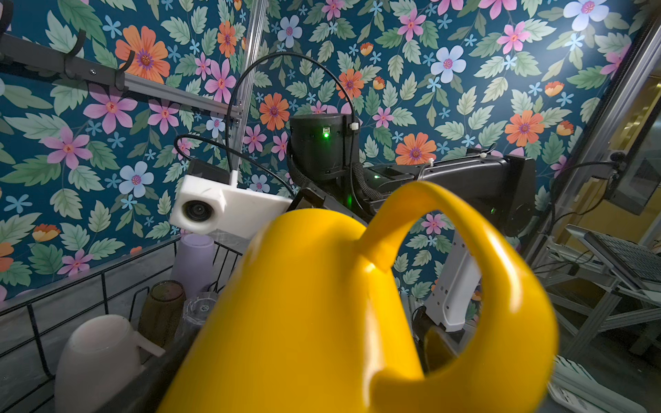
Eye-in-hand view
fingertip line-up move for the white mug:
0.243 m left / 0.175 m down
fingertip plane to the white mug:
0.100 m
